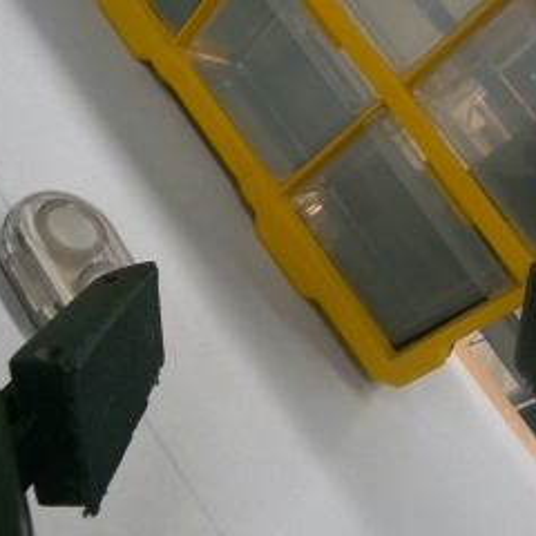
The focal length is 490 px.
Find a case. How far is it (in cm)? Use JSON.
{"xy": [52, 253], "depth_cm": 17.2}
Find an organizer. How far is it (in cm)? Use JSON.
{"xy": [360, 291], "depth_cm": 29.5}
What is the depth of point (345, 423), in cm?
26.5
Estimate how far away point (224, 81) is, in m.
0.31
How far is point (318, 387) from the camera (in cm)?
26.6
